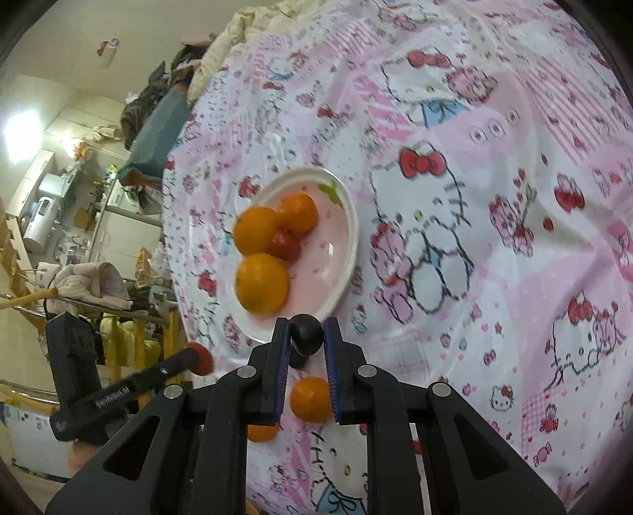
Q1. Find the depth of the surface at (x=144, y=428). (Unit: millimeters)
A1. 45 millimeters, roughly.

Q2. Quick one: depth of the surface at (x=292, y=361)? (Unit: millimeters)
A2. 224 millimeters, roughly.

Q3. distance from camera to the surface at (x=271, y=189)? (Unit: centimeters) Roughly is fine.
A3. The camera is 30 centimeters from the surface at (x=271, y=189).

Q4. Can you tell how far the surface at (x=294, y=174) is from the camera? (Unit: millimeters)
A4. It's roughly 275 millimeters from the lens.

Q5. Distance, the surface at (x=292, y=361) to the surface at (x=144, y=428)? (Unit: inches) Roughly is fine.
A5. Somewhere around 7 inches.

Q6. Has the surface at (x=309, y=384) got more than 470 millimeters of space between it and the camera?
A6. no

